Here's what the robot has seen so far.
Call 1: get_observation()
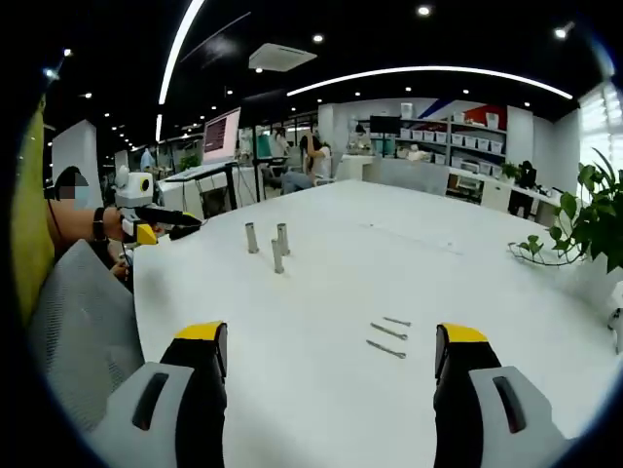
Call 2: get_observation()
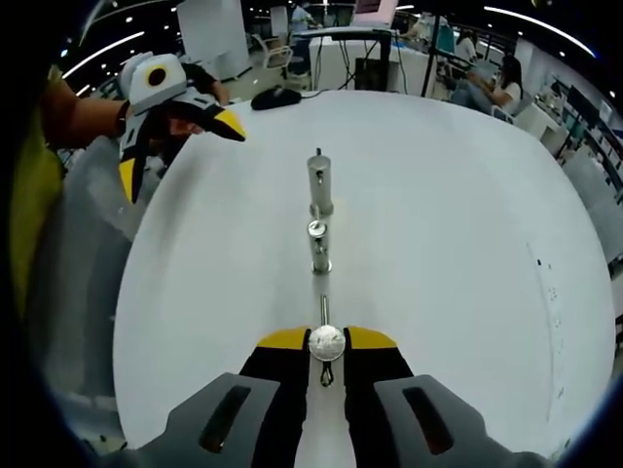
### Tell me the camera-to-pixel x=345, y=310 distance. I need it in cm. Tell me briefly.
That's 16.4 cm.

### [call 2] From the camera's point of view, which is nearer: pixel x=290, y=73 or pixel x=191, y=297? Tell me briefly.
I'd say pixel x=191, y=297.

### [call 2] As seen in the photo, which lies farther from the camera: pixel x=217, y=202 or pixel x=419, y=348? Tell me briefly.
That would be pixel x=217, y=202.

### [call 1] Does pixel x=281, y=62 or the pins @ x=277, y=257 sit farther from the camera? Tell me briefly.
My answer is pixel x=281, y=62.

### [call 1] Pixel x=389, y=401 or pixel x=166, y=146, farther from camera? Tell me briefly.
Looks like pixel x=166, y=146.

